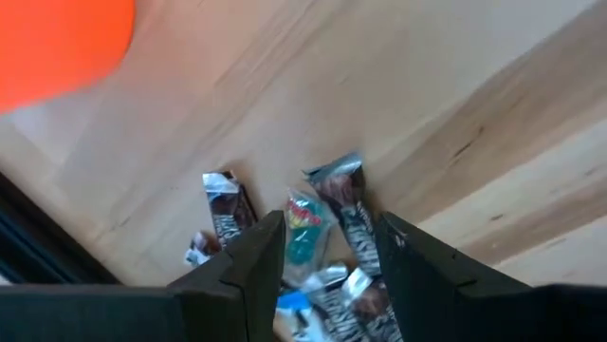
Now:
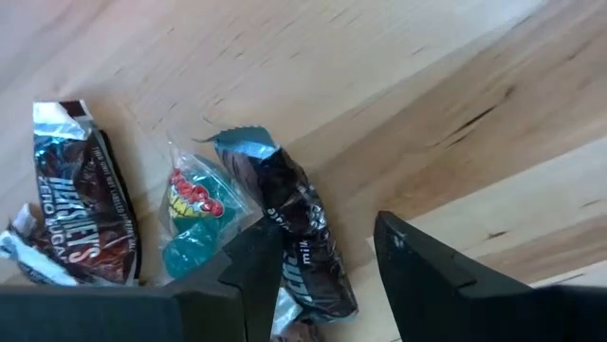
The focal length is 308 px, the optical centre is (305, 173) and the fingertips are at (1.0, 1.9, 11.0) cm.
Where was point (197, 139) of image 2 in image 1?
[298, 181]
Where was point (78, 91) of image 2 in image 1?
[227, 163]
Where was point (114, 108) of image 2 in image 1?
[247, 168]
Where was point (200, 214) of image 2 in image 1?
[308, 225]
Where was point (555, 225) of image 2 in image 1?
[534, 208]
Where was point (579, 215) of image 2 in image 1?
[547, 200]
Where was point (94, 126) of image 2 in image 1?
[237, 183]
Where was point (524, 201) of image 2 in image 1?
[509, 195]
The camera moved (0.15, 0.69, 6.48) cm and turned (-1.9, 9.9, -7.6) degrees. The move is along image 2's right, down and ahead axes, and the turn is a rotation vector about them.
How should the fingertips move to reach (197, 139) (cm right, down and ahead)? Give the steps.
Match in image 1: (298, 181)
Lens distortion: small
With the camera's turn undone = (298, 181) rotated by (1.9, -9.9, 7.6) degrees = (244, 166)
Disparity in x = 244 - 197 = 47 px
Pixels from centre = 244 - 305 = -61 px
Depth = (focal length * move right - pixels from centre * move ahead) / disparity = (308 * 0.15 - (-61) * 6.48) / 47 = (46.2 - (-395.28)) / 47 = 441.48 / 47 = 9.4 cm
Right of the camera = (x - centre x) * depth / focal length = (197 - 305) * 9.4 / 308 = -3.3 cm
Down from the camera = (y - centre y) * depth / focal length = (139 - 173) * 9.4 / 308 = -1.0 cm
From the fingertips = (right, down, depth) - fingertips = (-3.3, -1.0, 9.4) - (1.0, 1.9, 11.0) = (-4.3, -2.9, -1.6) cm
Between the fingers? no
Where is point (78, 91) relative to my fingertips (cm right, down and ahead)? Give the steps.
Match in image 1: (227, 163)
Lens distortion: small
With the camera's turn undone = (227, 163) rotated by (1.9, -9.9, 7.6) degrees = (170, 137)
Disparity in x = 170 - 78 = 92 px
Pixels from centre = 170 - 305 = -135 px
Depth = (focal length * move right - pixels from centre * move ahead) / disparity = (308 * 0.15 - (-135) * 6.48) / 92 = (46.2 - (-874.8)) / 92 = 921 / 92 = 10.0 cm
Right of the camera = (x - centre x) * depth / focal length = (78 - 305) * 10.0 / 308 = -7.4 cm
Down from the camera = (y - centre y) * depth / focal length = (91 - 173) * 10.0 / 308 = -2.7 cm
From the fingertips = (right, down, depth) - fingertips = (-7.4, -2.7, 10.0) - (1.0, 1.9, 11.0) = (-8.4, -4.6, -1.0) cm
Between the fingers? no
